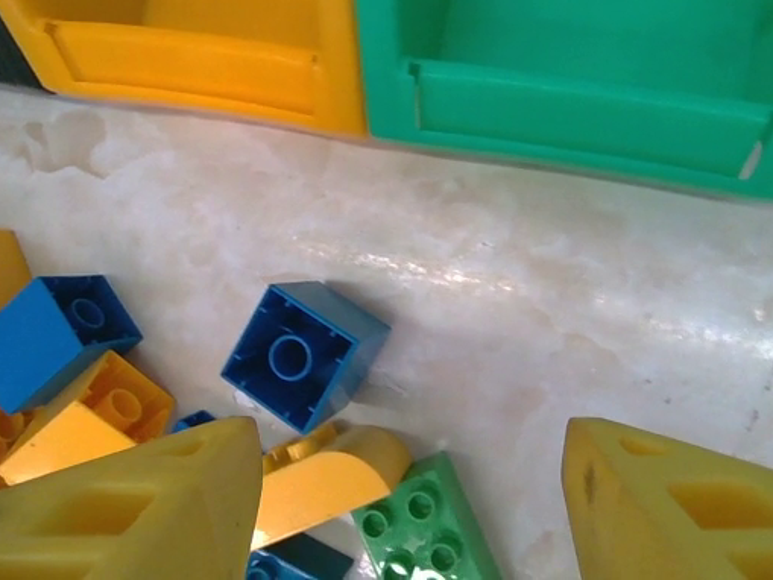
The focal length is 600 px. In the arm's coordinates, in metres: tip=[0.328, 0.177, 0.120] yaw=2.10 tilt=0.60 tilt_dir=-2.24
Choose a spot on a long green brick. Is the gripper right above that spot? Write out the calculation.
Long green brick: at (419, 533)
Going straight down, the gripper lands at: (490, 362)
Error right in the picture: about -0.020 m
Error up in the picture: about -0.051 m
Picture right, in the arm's axes = (cos(yaw), sin(yaw)) = (cos(2.10), sin(2.10)) = (-0.505, 0.863)
Picture up, in the arm's axes = (-sin(yaw), cos(yaw)) = (-0.863, -0.505)
Move = error right * picture right + error up * picture up = -0.020 * (-0.505, 0.863) + (-0.051) * (-0.863, -0.505) = (0.054, 0.008) m
Goal = tip + move = (0.328, 0.177) + (0.054, 0.008) = (0.382, 0.185) m
Length of the move = sqrt(0.054^2 + 0.008^2) = 0.055 m
Lined up (within 0.02 m)? 0.055 >= 0.02, so no
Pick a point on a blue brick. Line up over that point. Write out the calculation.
Blue brick: at (309, 345)
Going straight down, the gripper lands at: (490, 362)
Error right in the picture: about -0.047 m
Error up in the picture: about 0.008 m
Picture right, in the arm's axes = (cos(yaw), sin(yaw)) = (cos(2.10), sin(2.10)) = (-0.505, 0.863)
Picture up, in the arm's axes = (-sin(yaw), cos(yaw)) = (-0.863, -0.505)
Move = error right * picture right + error up * picture up = -0.047 * (-0.505, 0.863) + 0.008 * (-0.863, -0.505) = (0.017, -0.045) m
Goal = tip + move = (0.328, 0.177) + (0.017, -0.045) = (0.345, 0.132) m
Length of the move = sqrt(0.017^2 + (-0.045)^2) = 0.048 m
Lined up before moving (within 0.02 m)? 0.048 >= 0.02, so no
